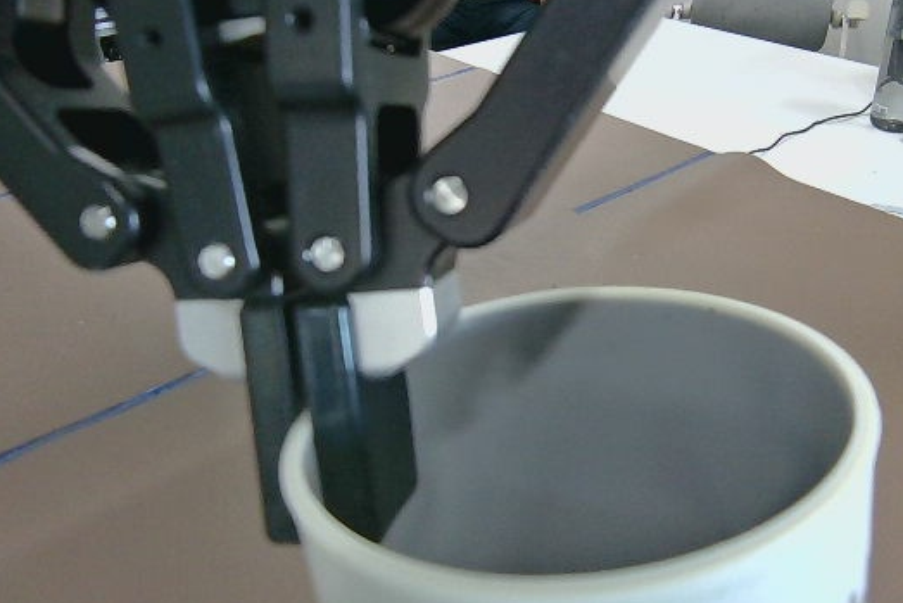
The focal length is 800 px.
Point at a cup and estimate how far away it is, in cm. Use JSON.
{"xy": [648, 460], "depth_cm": 16.3}
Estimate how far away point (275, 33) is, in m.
0.11
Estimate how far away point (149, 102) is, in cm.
11.9
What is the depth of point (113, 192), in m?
0.12
